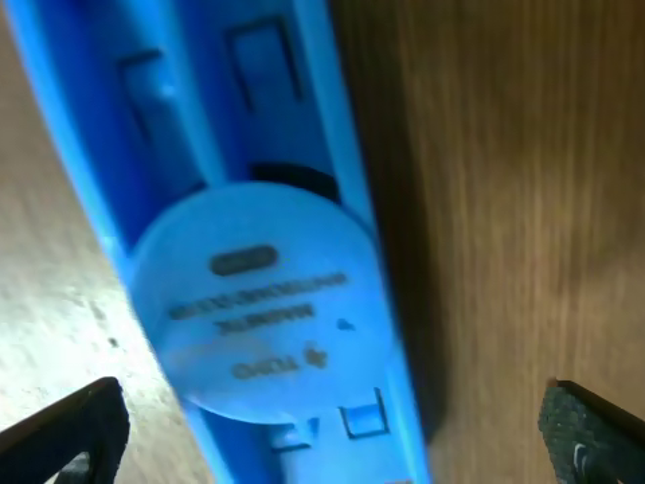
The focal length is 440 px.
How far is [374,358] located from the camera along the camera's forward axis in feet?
0.292

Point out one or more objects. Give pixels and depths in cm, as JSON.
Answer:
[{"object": "round label", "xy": [264, 312], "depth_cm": 8.5}]

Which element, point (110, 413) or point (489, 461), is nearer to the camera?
point (110, 413)

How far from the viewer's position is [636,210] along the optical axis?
0.103 metres

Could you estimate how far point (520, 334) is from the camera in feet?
0.385

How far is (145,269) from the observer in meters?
0.083

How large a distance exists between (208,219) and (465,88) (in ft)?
0.205

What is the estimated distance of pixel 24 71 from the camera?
0.097m

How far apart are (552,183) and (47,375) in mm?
146

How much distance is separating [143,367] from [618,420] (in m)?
0.114

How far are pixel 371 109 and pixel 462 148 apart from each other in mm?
23

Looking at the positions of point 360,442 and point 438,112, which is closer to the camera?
point 438,112

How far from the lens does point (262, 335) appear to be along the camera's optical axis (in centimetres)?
8.7

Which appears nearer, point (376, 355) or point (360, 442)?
point (376, 355)

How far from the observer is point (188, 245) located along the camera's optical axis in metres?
0.081

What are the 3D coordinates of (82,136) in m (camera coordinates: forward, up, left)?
(0.079, 0.019, 0.043)

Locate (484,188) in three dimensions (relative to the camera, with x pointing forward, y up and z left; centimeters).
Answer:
(10.3, 1.3, -3.9)

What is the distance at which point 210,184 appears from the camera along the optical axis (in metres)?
0.081
